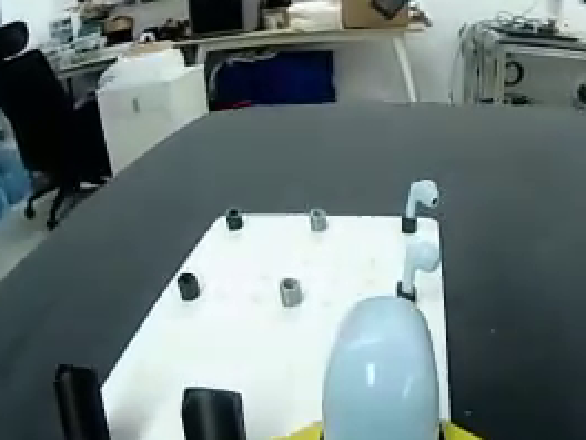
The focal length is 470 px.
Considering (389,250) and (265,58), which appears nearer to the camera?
(389,250)

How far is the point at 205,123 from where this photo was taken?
2.154 ft

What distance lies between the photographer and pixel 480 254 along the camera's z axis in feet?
0.922

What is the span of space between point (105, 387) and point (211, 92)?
278.6cm

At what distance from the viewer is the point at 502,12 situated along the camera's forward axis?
2.566 m

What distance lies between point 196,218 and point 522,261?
0.804 ft

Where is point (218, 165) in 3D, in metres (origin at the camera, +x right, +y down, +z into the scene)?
(-0.078, -0.056, 0.482)

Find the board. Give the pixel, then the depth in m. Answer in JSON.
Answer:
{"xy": [280, 336], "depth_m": 0.223}

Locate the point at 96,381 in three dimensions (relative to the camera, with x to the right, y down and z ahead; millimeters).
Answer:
(-78, 59, 162)

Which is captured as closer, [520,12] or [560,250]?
[560,250]

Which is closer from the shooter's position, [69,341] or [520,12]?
[69,341]

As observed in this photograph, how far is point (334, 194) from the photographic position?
1.260ft

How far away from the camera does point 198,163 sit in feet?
1.617

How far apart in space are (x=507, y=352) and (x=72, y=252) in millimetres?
321

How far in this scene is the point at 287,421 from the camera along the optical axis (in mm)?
176

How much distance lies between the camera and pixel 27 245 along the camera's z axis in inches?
86.39

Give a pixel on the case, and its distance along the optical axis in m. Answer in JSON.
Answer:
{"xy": [382, 432], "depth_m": 0.084}

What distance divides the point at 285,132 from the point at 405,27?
1.952m

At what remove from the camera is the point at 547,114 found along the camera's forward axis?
576 mm
